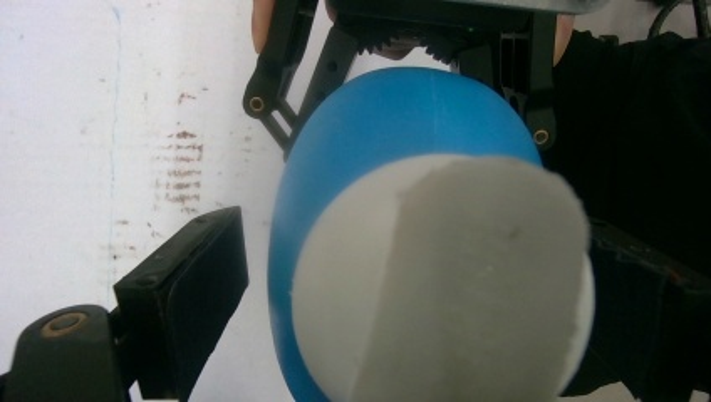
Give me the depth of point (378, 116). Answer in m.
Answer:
Roughly 0.079 metres.
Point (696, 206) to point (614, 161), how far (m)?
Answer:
Roughly 0.085 metres.
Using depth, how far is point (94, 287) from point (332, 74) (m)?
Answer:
Roughly 0.303 metres.
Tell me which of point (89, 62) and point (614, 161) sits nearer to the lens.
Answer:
Point (89, 62).
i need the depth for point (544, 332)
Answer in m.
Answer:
Roughly 0.061 metres.
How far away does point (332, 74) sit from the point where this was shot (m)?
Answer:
Roughly 0.164 metres.
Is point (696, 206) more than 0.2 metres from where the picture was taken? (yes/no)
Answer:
Yes.
